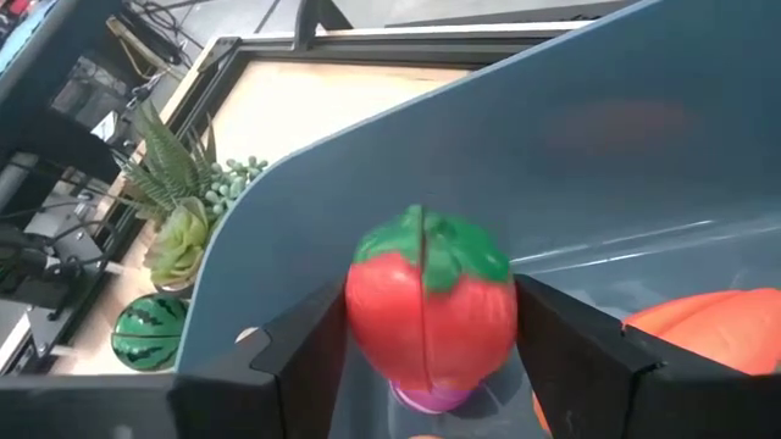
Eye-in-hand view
To make 'the red strawberry @ x=432, y=306 is ___ the camera than the dark green toy' true, which would you put in the blank, farther from or closer to?
closer to

Would moving the dark green toy a bit to the left, as the camera sees it, bring it sideways closer to the red strawberry @ x=432, y=306?
no

Would the horizontal pixel coordinate of the centre be larger than that of the dark green toy?
yes

Relative to the dark green toy, does the red strawberry @ x=432, y=306 belong to the foreground or the background of the shot?
the foreground

